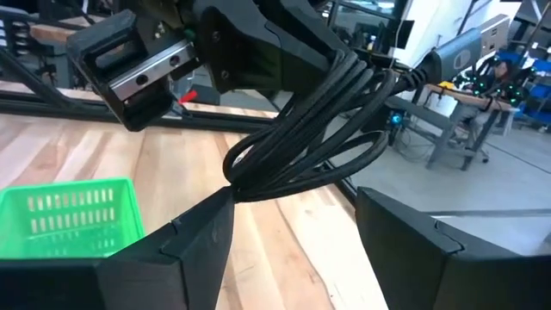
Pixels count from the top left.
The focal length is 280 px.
**Horizontal alignment with the green bin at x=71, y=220 requires moving which way, left or right?**
From what I can see, left.

**on the wrist cam picture how far up or down is the green bin from where the fingers aim**
Jog 0.121 m down.

**Along the direction of approach, how far does the green bin lie ahead of the tips?**
0.164 m in the pointing direction.

